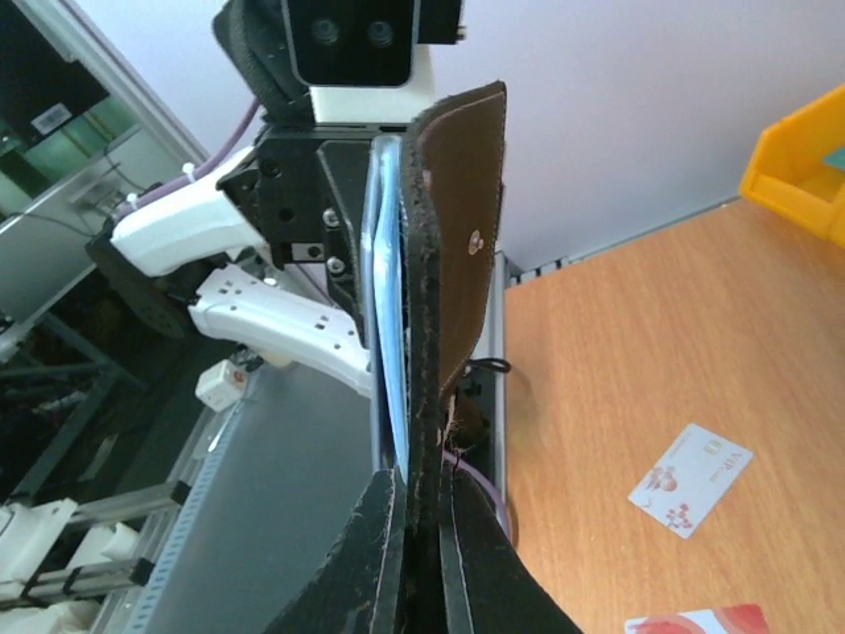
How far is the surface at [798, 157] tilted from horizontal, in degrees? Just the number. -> 86
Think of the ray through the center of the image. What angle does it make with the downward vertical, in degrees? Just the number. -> 58
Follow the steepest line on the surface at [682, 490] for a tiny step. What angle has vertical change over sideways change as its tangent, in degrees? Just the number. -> 2
